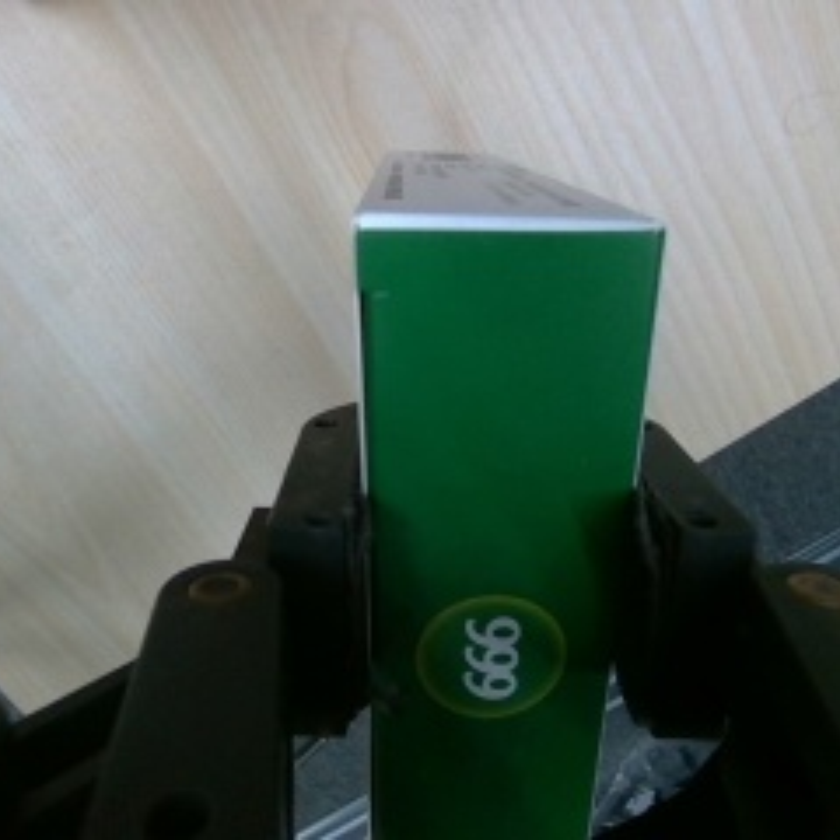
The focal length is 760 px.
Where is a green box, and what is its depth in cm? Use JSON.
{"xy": [509, 267], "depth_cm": 7.3}
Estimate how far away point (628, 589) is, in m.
0.085
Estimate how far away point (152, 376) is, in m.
0.280
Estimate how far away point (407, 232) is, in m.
0.072
